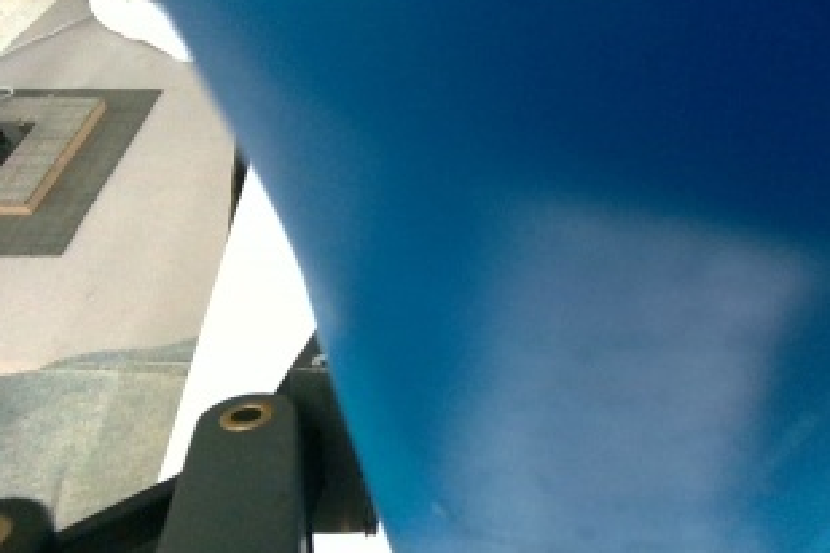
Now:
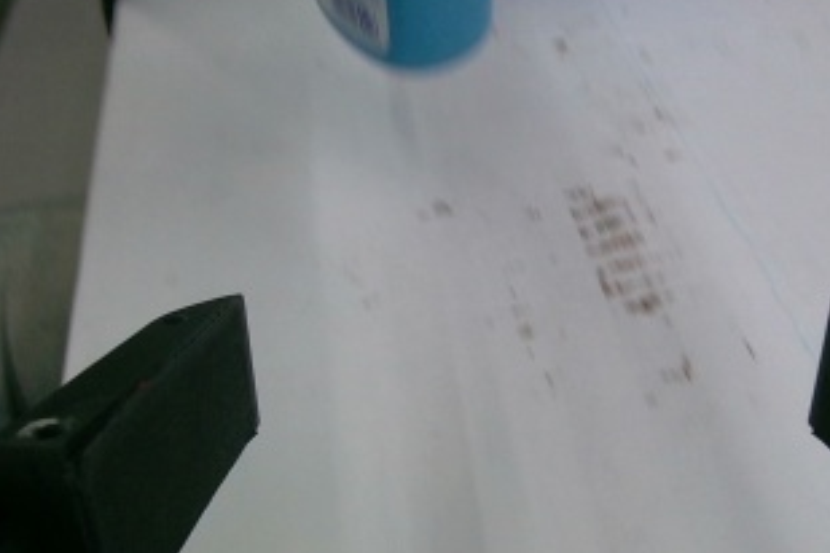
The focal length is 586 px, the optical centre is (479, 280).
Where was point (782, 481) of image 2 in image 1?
out of view
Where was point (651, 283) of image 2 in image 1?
out of view
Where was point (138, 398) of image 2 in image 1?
on the gripper
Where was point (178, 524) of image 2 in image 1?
on the gripper
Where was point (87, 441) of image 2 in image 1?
on the gripper
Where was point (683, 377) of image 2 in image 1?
out of view
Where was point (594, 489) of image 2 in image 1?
out of view
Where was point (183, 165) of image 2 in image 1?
hidden
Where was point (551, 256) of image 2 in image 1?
out of view
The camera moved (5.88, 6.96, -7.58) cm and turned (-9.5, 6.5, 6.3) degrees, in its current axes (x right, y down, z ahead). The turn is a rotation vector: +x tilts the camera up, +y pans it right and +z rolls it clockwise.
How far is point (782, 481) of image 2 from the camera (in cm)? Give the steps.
Match in image 1: out of view, so can't triangulate
Depth by eye ≈ 21.8 cm
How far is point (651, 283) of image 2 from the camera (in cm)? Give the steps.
Match in image 1: out of view, so can't triangulate
Depth by eye ≈ 26.3 cm
